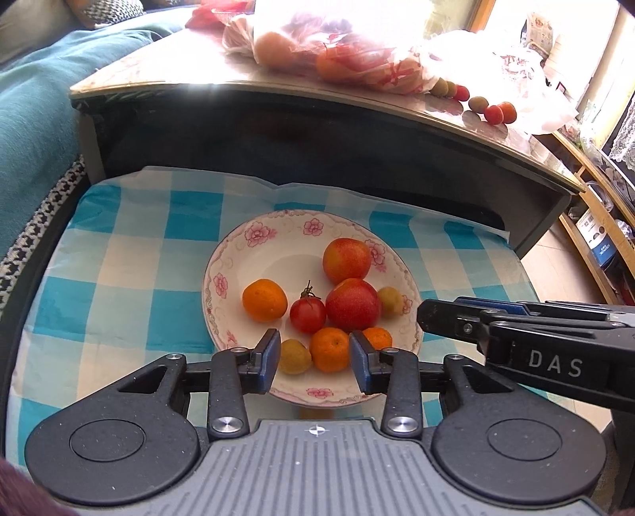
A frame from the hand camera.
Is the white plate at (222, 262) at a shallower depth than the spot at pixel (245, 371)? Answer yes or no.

No

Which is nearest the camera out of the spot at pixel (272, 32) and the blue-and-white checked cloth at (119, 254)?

The spot at pixel (272, 32)

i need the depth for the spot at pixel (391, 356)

104 mm

